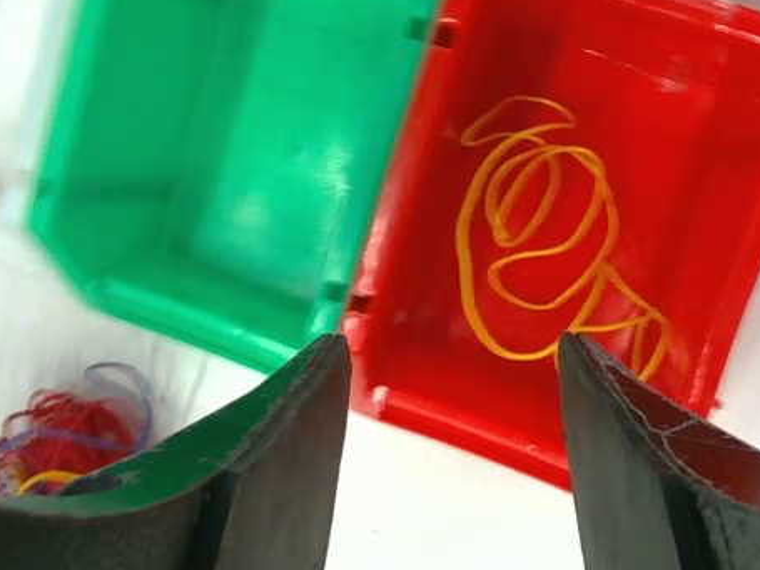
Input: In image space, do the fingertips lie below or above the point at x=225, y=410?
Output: above
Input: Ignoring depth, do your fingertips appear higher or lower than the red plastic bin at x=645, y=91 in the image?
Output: lower
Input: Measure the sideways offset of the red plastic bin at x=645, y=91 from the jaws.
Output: 7.6 cm to the right
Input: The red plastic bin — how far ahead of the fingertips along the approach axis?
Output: 15.3 cm
